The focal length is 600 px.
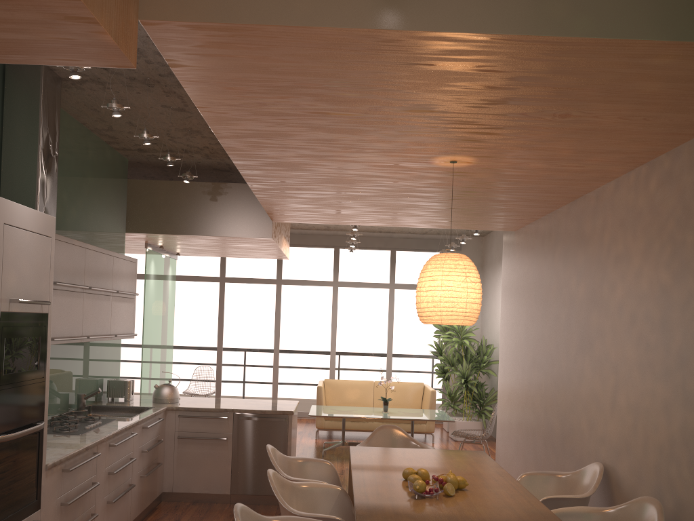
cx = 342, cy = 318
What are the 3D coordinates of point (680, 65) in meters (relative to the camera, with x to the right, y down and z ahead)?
(1.31, -0.98, 2.32)

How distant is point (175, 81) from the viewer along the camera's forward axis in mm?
4206

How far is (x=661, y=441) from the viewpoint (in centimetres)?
336

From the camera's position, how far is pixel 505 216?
557cm

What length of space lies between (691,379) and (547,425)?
2.18 m

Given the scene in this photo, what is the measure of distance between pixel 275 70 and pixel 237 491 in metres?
4.18

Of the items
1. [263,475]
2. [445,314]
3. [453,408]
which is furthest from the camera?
[453,408]

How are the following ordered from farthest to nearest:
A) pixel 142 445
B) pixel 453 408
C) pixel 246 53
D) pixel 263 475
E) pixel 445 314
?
pixel 453 408 → pixel 263 475 → pixel 142 445 → pixel 445 314 → pixel 246 53

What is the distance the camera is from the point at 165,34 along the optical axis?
222cm

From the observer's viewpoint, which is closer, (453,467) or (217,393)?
(453,467)

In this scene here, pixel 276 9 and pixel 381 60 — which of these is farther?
pixel 381 60

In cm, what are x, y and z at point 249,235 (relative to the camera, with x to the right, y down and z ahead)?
(-99, -89, 637)

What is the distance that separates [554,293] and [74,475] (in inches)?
155

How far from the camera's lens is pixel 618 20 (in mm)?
2125

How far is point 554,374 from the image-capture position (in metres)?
5.06

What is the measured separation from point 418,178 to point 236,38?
7.26ft

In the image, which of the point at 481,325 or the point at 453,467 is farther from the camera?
the point at 481,325

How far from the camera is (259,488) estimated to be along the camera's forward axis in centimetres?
564

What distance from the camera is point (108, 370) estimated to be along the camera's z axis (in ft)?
19.8

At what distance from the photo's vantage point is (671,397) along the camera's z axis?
3.28 metres

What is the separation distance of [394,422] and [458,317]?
5.55 metres

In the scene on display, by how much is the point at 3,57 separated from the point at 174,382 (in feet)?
29.9

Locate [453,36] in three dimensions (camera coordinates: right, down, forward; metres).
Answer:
(0.40, -1.01, 2.15)
